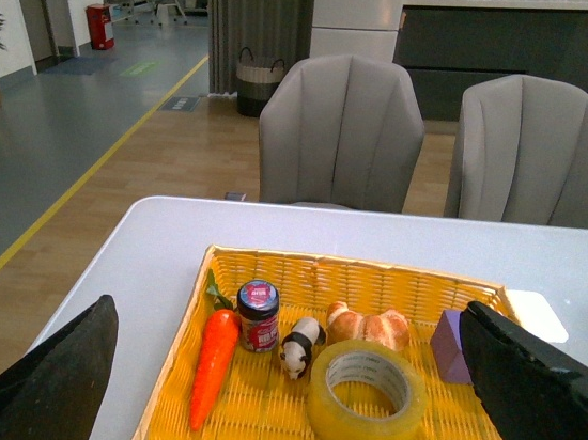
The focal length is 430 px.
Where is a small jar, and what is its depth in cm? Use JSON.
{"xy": [259, 297], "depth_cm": 46.8}
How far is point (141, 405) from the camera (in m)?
0.46
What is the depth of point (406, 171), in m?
1.01
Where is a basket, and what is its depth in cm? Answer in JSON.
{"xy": [257, 430], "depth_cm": 42.3}
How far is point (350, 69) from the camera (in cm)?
101.3
